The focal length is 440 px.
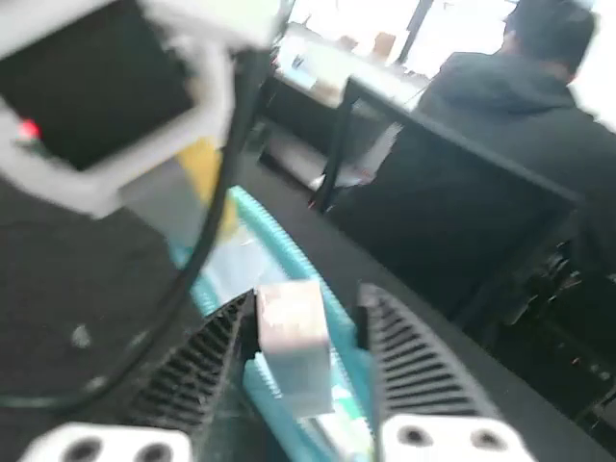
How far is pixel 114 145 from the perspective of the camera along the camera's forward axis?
83 millimetres

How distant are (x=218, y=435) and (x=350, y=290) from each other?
0.335 m

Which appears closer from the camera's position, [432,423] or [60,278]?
[432,423]

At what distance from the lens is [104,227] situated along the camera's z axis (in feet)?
1.197

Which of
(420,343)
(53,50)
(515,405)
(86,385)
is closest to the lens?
(53,50)

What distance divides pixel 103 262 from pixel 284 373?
0.833ft

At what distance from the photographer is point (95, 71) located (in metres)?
0.074

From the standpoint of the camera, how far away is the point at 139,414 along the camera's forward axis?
8.2 centimetres

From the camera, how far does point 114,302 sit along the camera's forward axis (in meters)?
0.299

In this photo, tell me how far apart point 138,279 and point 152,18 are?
0.282m

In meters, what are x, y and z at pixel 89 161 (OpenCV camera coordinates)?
(-0.040, -0.013, 0.082)

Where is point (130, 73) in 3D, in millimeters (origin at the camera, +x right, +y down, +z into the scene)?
(-30, -27, 77)

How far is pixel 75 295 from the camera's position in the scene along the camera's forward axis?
292 mm

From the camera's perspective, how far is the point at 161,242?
0.374 meters

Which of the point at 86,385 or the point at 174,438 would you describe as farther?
the point at 86,385

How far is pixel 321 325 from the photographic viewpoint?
0.113m

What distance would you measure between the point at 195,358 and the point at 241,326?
0.66 inches

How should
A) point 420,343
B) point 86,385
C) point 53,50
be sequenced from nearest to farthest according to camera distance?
point 53,50 → point 420,343 → point 86,385

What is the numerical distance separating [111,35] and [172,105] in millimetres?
16

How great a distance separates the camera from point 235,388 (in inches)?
4.06

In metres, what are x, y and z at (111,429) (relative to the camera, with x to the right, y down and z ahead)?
(-0.032, 0.034, 0.074)

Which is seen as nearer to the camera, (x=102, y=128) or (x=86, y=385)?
(x=102, y=128)
